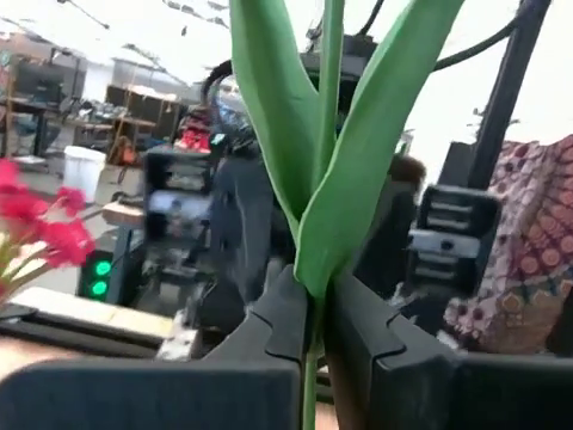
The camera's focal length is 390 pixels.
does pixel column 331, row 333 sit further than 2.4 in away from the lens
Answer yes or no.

yes

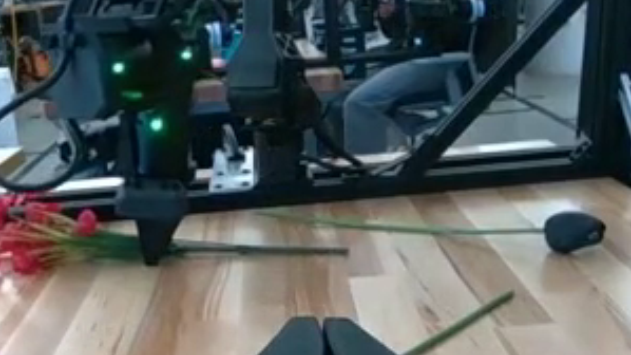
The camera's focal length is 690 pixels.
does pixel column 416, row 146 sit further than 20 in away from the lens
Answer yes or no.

yes

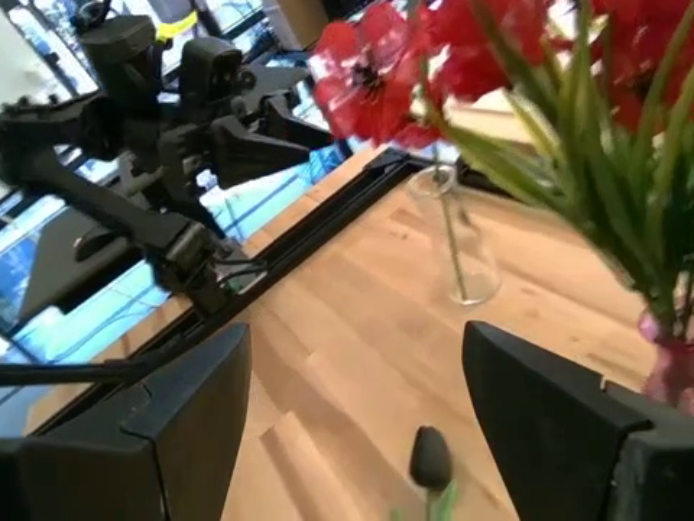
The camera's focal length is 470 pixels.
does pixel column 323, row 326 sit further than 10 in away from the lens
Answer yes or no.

yes

